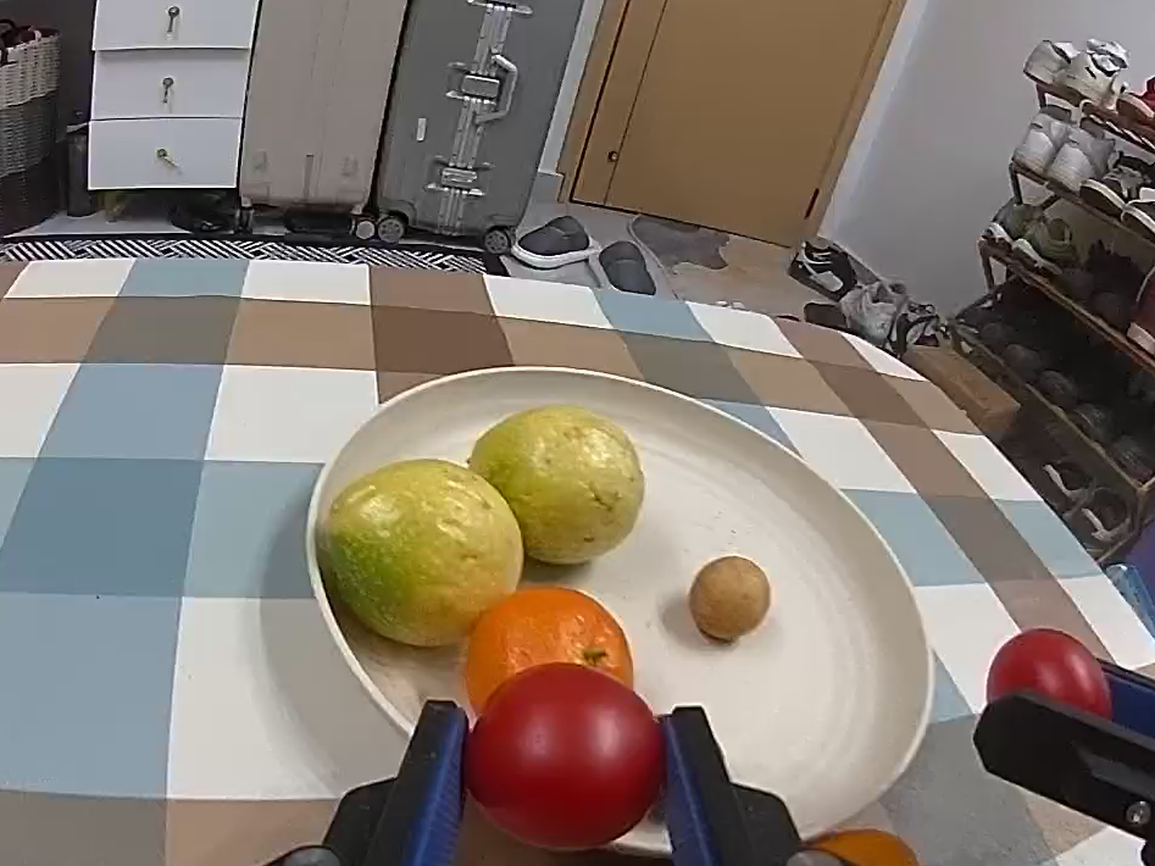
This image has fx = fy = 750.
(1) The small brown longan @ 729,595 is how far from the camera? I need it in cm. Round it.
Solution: About 26 centimeters
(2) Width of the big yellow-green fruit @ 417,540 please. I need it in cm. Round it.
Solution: About 5 centimeters
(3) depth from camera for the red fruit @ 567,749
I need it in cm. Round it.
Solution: About 11 centimeters
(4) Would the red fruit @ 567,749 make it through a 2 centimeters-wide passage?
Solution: No
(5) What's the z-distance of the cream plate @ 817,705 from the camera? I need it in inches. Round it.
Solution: About 10 inches
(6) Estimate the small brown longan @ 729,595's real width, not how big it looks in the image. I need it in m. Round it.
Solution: About 0.03 meters
